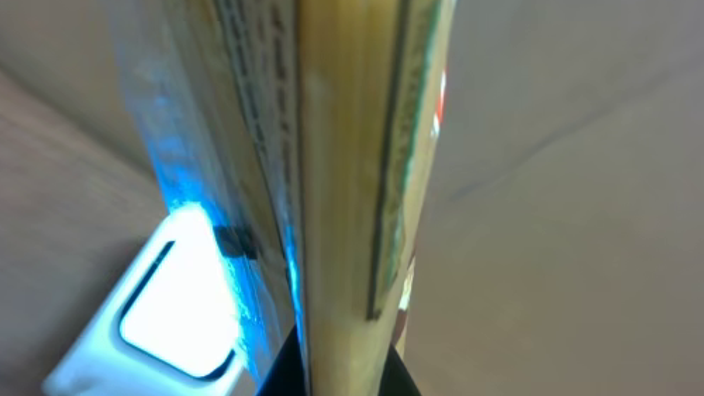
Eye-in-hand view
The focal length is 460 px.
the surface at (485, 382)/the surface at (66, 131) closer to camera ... The surface at (66, 131)
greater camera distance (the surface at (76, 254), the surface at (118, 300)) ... The surface at (76, 254)
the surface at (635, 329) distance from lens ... 14 in
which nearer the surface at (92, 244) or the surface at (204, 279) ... The surface at (204, 279)
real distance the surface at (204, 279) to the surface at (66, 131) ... 7 in
